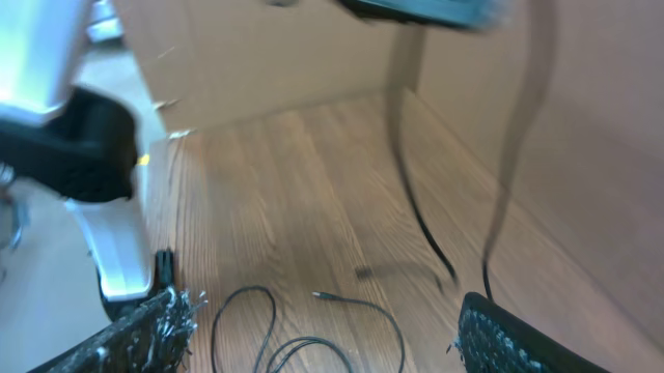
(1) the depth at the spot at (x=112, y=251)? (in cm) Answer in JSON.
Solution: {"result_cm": 39.9}
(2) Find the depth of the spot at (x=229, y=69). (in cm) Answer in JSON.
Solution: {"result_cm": 90.1}
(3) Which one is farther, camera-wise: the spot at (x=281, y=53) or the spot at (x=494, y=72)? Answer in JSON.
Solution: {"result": "spot at (x=281, y=53)"}
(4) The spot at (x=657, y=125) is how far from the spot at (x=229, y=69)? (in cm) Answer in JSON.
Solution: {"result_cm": 87.7}
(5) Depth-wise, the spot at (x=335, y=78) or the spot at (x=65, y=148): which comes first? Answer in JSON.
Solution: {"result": "spot at (x=65, y=148)"}
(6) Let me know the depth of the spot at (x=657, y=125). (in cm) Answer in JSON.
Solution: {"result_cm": 47.2}
